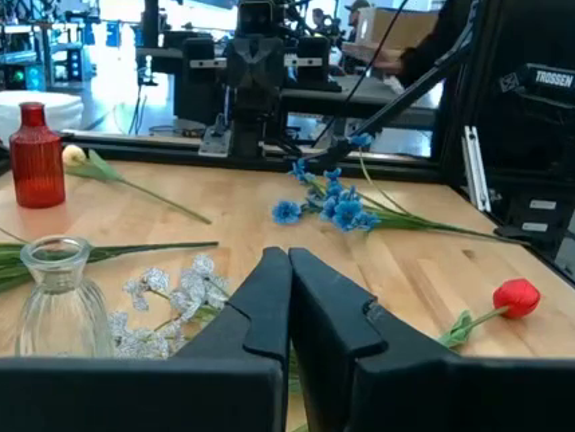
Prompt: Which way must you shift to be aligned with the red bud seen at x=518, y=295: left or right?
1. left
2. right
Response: 2.

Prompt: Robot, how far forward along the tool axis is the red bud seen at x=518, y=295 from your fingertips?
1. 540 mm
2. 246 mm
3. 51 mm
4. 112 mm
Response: 2.

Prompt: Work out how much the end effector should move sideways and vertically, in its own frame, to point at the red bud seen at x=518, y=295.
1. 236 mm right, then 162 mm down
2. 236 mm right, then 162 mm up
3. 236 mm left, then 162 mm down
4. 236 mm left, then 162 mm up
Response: 1.

